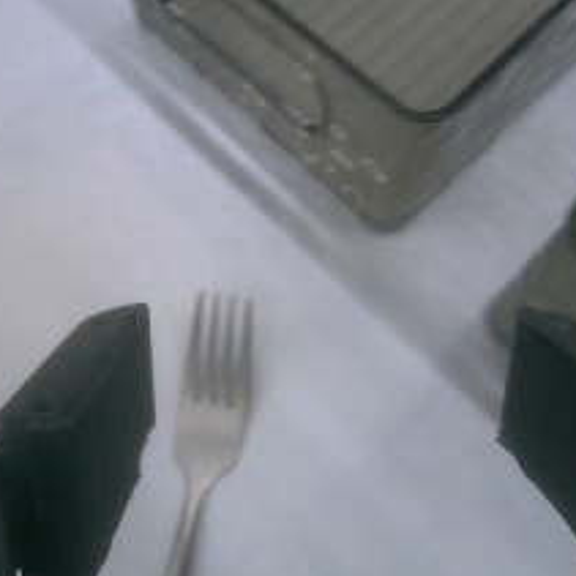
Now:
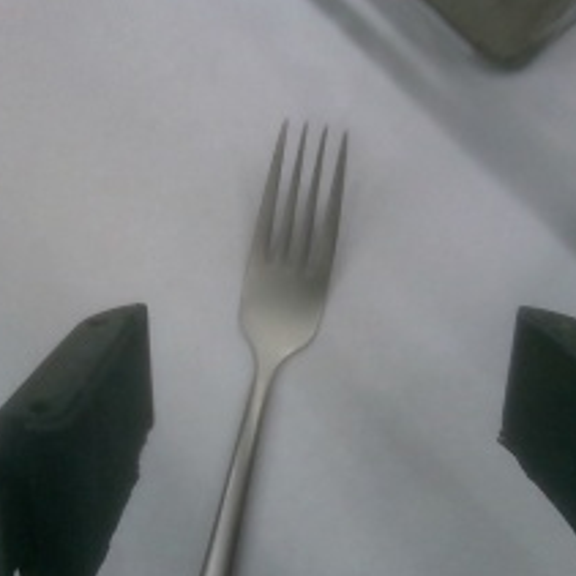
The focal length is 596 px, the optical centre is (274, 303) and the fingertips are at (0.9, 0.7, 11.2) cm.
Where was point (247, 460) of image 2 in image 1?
[182, 569]
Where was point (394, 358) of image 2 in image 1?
[304, 478]
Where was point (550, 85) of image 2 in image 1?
[423, 243]
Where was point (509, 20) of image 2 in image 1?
[378, 201]
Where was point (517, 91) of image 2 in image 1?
[397, 249]
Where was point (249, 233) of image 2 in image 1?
[181, 376]
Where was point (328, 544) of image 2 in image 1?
out of view
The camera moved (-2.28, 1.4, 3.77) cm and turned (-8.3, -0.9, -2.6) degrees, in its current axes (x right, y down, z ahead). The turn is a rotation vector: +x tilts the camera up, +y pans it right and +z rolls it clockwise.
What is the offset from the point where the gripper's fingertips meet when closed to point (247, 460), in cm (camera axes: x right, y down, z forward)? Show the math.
Match in image 1: (182, 569)
Lens distortion: small
Corrected for the turn = (182, 569) rotated by (8.3, 0.9, 2.6) degrees = (187, 467)
Shift in x = 187 − 247 = -60 px
Pixels from centre = 187 − 274 = -87 px
Depth = (focal length × move right − pixels from centre × move ahead) ÷ shift = (596 × (-2.28) − (-87) × 3.77) ÷ (-60) = (-1358.88 − (-327.99)) ÷ (-60) = -1030.89 ÷ (-60) = 17.2 cm
Right of the camera = (x − centre x) × depth ÷ focal length = (247 − 274) × 17.2 ÷ 596 = -0.8 cm
Down from the camera = (y − centre y) × depth ÷ focal length = (460 − 303) × 17.2 ÷ 596 = 4.5 cm
From the fingertips = (right, down, depth) − fingertips = (-0.8, 4.5, 17.2) − (0.9, 0.7, 11.2) = (-1.7, 3.8, 6.0) cm
Between the fingers? no
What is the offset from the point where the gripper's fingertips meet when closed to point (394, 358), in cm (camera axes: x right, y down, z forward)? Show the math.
Match in image 1: (304, 478)
Lens distortion: small
Corrected for the turn = (304, 478) rotated by (8.3, 0.9, 2.6) degrees = (307, 389)
Shift in x = 307 − 394 = -87 px
Pixels from centre = 307 − 274 = 33 px
Depth = (focal length × move right − pixels from centre × move ahead) ÷ shift = (596 × (-2.28) − 33 × 3.77) ÷ (-87) = (-1358.88 − 124.41) ÷ (-87) = -1483.29 ÷ (-87) = 17.0 cm
Right of the camera = (x − centre x) × depth ÷ focal length = (394 − 274) × 17.0 ÷ 596 = 3.4 cm
Down from the camera = (y − centre y) × depth ÷ focal length = (358 − 303) × 17.0 ÷ 596 = 1.6 cm
From the fingertips = (right, down, depth) − fingertips = (3.4, 1.6, 17.0) − (0.9, 0.7, 11.2) = (2.5, 0.9, 5.8) cm
Between the fingers? no
